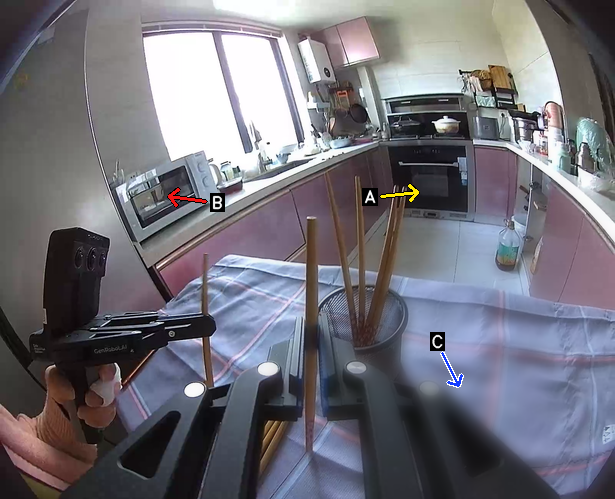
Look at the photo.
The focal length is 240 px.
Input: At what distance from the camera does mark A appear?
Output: 6.8 feet.
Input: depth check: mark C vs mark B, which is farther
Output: Mark B is further.
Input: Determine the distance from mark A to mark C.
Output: That's roughly 7.3 feet.
